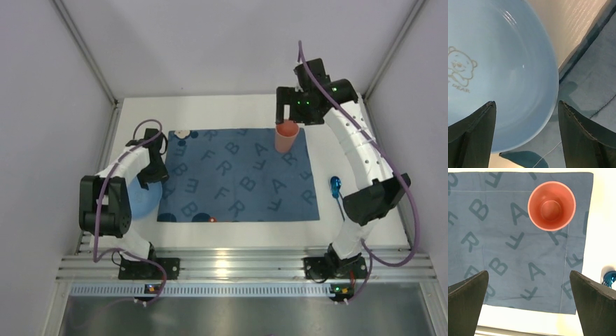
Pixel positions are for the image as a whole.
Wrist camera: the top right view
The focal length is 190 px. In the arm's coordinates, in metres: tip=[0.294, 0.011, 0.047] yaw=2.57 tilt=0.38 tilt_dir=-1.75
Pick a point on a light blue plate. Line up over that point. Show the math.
Light blue plate: at (451, 58)
Going straight down, the gripper lands at: (531, 84)
Offset right in the image ≈ -0.079 m
Offset up in the image ≈ 0.022 m
Image right, in the arm's axes = (cos(yaw), sin(yaw)) = (cos(2.57), sin(2.57)) = (-0.841, 0.541)
Image up, in the arm's axes = (-sin(yaw), cos(yaw)) = (-0.541, -0.841)
Move = offset right × image right + offset up × image up = -0.079 × (-0.841, 0.541) + 0.022 × (-0.541, -0.841) = (0.055, -0.061) m
Goal = tip + move = (0.294, 0.011) + (0.055, -0.061) = (0.349, -0.050) m
Distance to move = √(0.055² + (-0.061)²) = 0.082 m
Lined up before moving (within 0.02 m)? 0.082 ≥ 0.02, so no
